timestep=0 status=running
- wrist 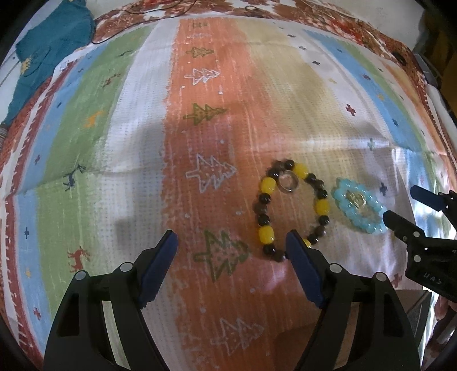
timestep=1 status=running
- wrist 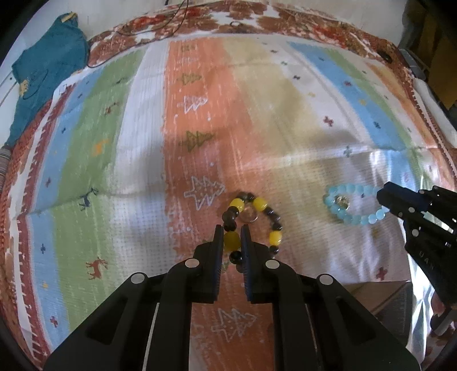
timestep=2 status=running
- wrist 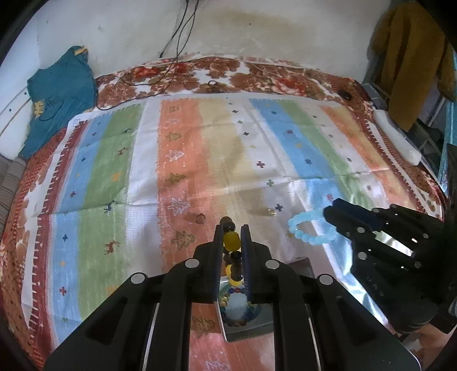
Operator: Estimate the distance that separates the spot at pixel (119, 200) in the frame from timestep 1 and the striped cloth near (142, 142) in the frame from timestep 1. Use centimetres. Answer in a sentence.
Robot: The real-world distance between the spot at pixel (119, 200) in the frame from timestep 1 and the striped cloth near (142, 142) in the frame from timestep 1 is approximately 7.8 cm.
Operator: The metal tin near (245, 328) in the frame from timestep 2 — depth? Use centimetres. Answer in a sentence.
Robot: The z-distance from the camera to the metal tin near (245, 328) in the frame from timestep 2 is 20.4 cm.
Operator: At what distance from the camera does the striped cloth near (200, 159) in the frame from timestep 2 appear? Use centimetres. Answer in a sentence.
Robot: The camera is separated from the striped cloth near (200, 159) in the frame from timestep 2 by 38.7 cm.
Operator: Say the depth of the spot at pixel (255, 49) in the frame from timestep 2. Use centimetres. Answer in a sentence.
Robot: The camera is separated from the spot at pixel (255, 49) in the frame from timestep 2 by 69.5 cm.
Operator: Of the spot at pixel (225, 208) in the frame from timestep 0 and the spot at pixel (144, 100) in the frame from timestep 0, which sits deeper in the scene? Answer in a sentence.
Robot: Ranking the spot at pixel (225, 208) in the frame from timestep 0 and the spot at pixel (144, 100) in the frame from timestep 0 by depth, the farther comes out as the spot at pixel (144, 100) in the frame from timestep 0.
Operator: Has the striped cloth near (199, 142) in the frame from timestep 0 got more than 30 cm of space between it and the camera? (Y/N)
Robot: N
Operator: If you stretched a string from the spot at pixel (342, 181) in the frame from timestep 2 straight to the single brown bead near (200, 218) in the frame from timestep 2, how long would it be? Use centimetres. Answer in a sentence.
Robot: The single brown bead near (200, 218) in the frame from timestep 2 lies at a distance from the spot at pixel (342, 181) in the frame from timestep 2 of about 37.3 cm.
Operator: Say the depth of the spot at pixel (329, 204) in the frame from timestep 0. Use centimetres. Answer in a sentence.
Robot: The camera sees the spot at pixel (329, 204) in the frame from timestep 0 at a depth of 14.1 cm.
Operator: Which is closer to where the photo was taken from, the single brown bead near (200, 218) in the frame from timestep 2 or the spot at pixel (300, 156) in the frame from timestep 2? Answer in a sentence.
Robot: Looking at the single brown bead near (200, 218) in the frame from timestep 2 and the spot at pixel (300, 156) in the frame from timestep 2, the camera sits closer to the single brown bead near (200, 218) in the frame from timestep 2.
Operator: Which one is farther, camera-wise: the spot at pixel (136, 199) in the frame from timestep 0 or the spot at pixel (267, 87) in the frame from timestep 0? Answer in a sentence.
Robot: Of the spot at pixel (136, 199) in the frame from timestep 0 and the spot at pixel (267, 87) in the frame from timestep 0, the one farther from the camera is the spot at pixel (267, 87) in the frame from timestep 0.
